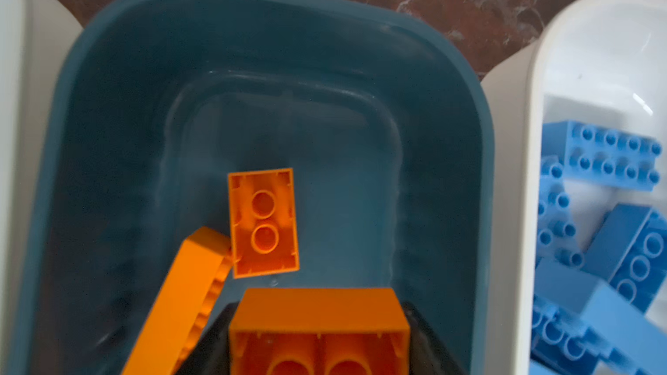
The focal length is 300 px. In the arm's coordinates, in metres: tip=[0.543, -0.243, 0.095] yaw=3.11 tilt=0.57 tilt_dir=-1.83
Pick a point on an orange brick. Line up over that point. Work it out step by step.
Orange brick: pixel (319, 345)
Where the gripper would land: (316, 323)
Offset right in the picture ≈ -0.002 m
Offset up in the picture ≈ 0.003 m
Picture right, in the arm's axes = (cos(yaw), sin(yaw)) = (cos(3.11), sin(3.11)) = (-1.000, 0.032)
Picture up, in the arm's axes = (-sin(yaw), cos(yaw)) = (-0.032, -1.000)
Move = offset right × picture right + offset up × picture up = -0.002 × (-1.000, 0.032) + 0.003 × (-0.032, -1.000) = (0.002, -0.003) m
Goal = tip + move = (0.543, -0.243) + (0.002, -0.003) = (0.545, -0.246) m
Distance to move = √(0.002² + (-0.003)²) = 0.004 m
Already lined up (within 0.02 m)? 0.004 < 0.02, so yes
